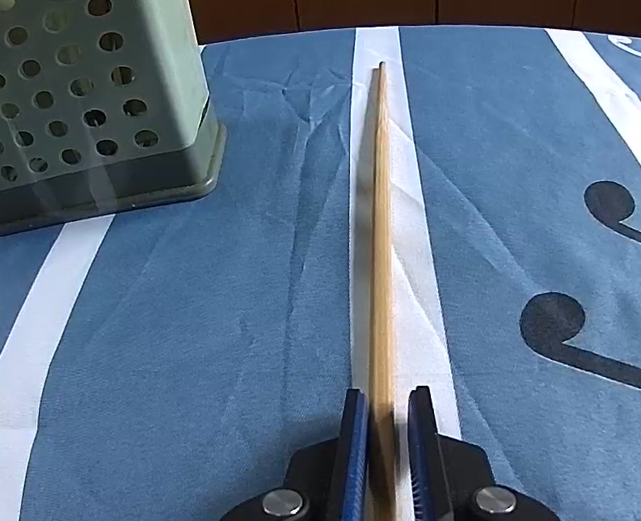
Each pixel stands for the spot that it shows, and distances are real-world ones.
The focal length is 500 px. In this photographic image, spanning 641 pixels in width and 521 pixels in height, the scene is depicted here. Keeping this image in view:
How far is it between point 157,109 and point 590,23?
150.0 centimetres

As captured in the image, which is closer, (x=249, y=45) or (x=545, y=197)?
(x=545, y=197)

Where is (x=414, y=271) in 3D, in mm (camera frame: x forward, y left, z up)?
(163, -31, -4)

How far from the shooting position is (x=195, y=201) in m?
0.205

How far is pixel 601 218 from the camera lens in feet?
0.557

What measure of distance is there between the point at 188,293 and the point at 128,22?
97mm

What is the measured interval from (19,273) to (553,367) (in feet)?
0.696

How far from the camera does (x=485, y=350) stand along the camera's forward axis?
139mm

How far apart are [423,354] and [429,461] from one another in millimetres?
55

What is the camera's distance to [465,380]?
0.437 ft

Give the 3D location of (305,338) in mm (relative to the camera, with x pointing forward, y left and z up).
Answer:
(151, 5, -24)

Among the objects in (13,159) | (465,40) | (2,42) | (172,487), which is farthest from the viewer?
(465,40)

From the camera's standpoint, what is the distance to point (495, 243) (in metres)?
0.168

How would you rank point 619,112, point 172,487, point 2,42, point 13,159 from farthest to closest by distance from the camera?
1. point 619,112
2. point 13,159
3. point 2,42
4. point 172,487

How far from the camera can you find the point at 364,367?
0.463 ft

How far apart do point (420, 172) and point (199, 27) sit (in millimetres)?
1283

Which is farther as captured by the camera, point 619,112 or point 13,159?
point 619,112

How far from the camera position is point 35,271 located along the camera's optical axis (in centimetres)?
19.2

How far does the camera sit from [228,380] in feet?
0.474

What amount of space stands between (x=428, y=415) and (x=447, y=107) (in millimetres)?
173

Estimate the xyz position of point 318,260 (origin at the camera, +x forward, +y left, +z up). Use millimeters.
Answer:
(172, 1, 0)

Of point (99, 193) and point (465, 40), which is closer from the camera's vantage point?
point (99, 193)

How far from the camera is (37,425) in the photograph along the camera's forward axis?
0.460 ft
